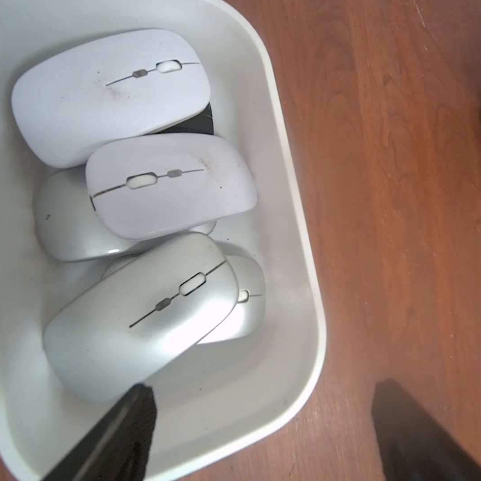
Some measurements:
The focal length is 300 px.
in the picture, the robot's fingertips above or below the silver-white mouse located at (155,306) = below
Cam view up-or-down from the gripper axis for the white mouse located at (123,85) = up
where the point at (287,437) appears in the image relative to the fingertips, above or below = below
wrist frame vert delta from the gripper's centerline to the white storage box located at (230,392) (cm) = down by 9.6
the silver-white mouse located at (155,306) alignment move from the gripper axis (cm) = left by 6.2, then down by 2.8
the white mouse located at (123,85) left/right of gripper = left
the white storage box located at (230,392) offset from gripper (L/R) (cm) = left by 2.4
